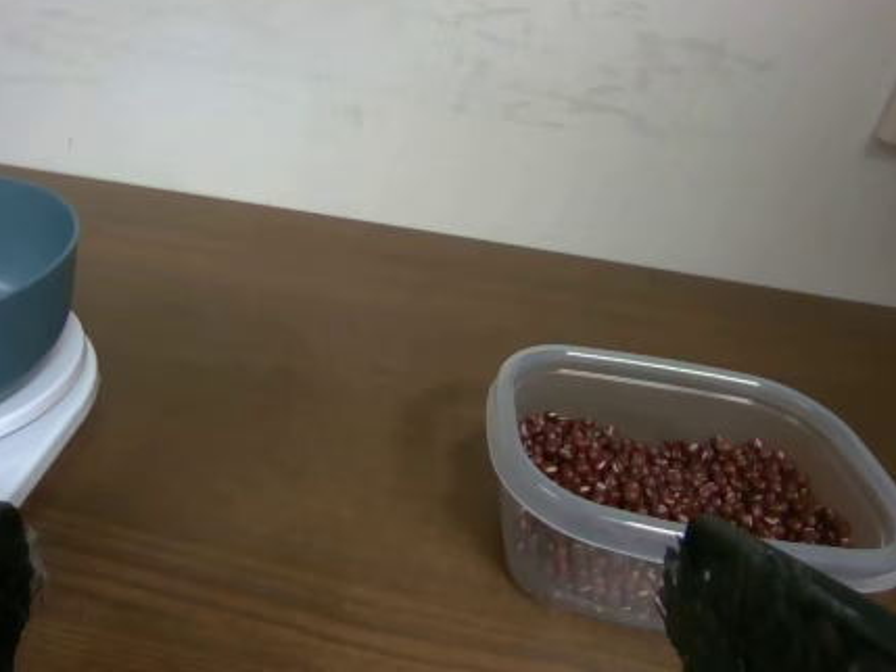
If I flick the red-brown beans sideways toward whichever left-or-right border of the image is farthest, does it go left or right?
left
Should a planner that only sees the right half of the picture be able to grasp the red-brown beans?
yes
